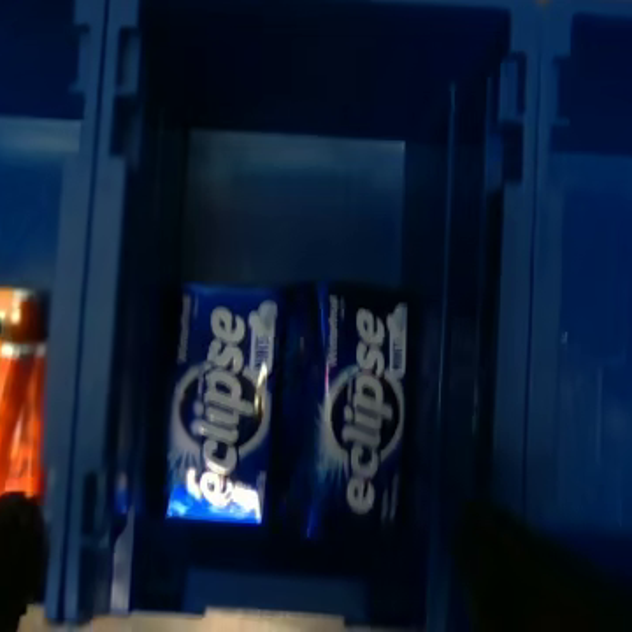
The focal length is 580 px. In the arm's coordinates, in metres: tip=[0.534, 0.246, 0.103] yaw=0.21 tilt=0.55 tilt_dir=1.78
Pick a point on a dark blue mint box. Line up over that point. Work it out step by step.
Dark blue mint box: pixel (220, 411)
Going straight down, the gripper lands at: (257, 432)
Gap right in the picture ≈ -0.012 m
Gap up in the picture ≈ 0.007 m
Picture right, in the arm's axes = (cos(yaw), sin(yaw)) = (cos(0.21), sin(0.21)) = (0.978, 0.208)
Picture up, in the arm's axes = (-sin(yaw), cos(yaw)) = (-0.208, 0.978)
Move = gap right × picture right + gap up × picture up = -0.012 × (0.978, 0.208) + 0.007 × (-0.208, 0.978) = (-0.013, 0.004) m
New position = tip + move = (0.534, 0.246) + (-0.013, 0.004) = (0.521, 0.250) m
Length of the move = √((-0.013)² + 0.004²) = 0.014 m
Lined up before the move (within 0.02 m)? 0.014 < 0.02, so yes
